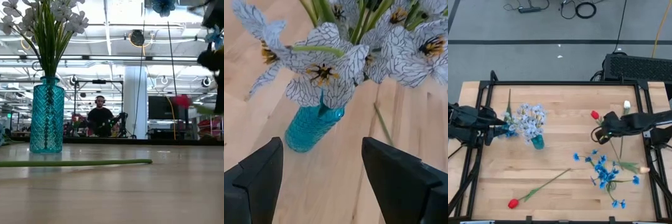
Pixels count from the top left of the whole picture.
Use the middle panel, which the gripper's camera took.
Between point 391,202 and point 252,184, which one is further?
point 391,202

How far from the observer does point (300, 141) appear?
1.001 ft

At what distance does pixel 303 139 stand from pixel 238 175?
0.238 metres

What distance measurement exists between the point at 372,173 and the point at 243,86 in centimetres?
32.1

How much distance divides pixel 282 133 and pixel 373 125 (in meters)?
0.199

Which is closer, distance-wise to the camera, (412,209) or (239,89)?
(412,209)

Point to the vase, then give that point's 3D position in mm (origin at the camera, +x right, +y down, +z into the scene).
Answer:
(311, 124), at (-33, 17, 264)

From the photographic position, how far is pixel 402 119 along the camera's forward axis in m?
0.491

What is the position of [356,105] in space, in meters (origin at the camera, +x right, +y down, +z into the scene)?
(0.043, -0.014, 0.449)

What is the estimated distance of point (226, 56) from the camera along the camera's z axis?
1.184 ft

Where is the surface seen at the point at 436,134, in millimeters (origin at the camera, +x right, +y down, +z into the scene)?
(233, 54, 517)

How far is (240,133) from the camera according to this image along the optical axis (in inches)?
11.92

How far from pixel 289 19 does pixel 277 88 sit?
8.80 inches

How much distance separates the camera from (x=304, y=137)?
0.293 metres

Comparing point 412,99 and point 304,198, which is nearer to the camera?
point 304,198

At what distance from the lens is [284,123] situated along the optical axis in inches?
13.69

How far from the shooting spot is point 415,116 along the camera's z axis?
51.6 cm

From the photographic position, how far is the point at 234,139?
0.295m
